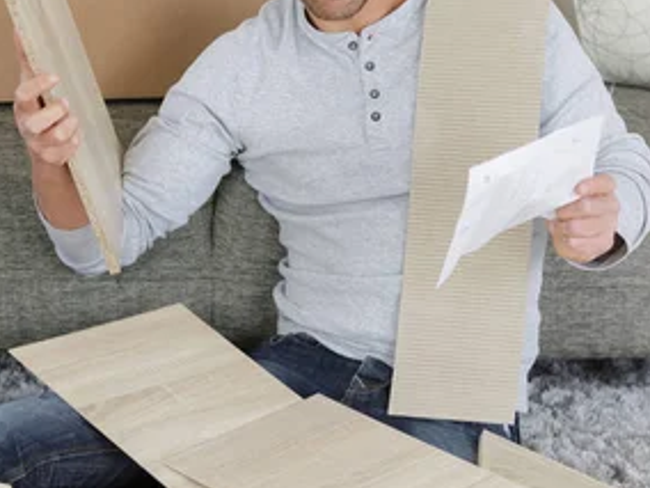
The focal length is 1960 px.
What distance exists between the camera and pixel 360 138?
87.5 inches

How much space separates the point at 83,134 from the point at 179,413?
0.32 metres

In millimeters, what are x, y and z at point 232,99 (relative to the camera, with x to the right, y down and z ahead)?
(-107, -167, 2266)

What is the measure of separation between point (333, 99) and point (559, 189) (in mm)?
353

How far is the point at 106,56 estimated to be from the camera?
8.69 feet

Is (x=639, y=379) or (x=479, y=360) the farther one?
(x=639, y=379)

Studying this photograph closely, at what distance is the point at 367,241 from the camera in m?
2.25

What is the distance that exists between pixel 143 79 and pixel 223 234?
31cm

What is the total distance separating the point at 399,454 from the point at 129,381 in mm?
325

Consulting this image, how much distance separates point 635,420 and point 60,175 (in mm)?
889

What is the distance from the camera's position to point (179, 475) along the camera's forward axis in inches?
79.1

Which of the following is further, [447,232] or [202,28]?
[202,28]

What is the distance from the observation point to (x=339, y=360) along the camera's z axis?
225cm

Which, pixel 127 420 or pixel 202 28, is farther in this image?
pixel 202 28

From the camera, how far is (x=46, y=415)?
2160 millimetres

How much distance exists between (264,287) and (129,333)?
0.29 meters

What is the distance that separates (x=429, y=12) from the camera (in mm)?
2215

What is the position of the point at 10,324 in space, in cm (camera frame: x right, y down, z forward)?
(-41, 10, 253)

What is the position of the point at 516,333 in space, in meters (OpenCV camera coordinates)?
(0.22, 0.10, 2.21)

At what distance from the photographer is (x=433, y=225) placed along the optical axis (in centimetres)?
221

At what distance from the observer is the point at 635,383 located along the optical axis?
270 centimetres
